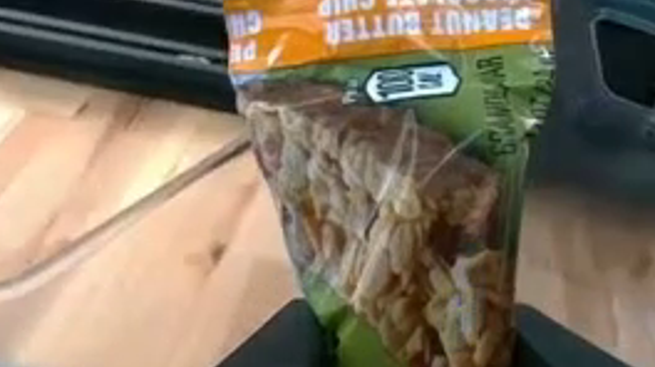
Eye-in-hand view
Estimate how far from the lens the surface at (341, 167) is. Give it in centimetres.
roughly 9.1cm
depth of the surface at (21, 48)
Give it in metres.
roughly 0.382m
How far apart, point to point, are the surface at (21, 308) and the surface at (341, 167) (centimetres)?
roughly 20.7cm
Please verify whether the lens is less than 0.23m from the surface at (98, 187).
no
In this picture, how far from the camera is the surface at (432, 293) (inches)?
roughly 3.4in
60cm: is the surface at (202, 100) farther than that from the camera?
no
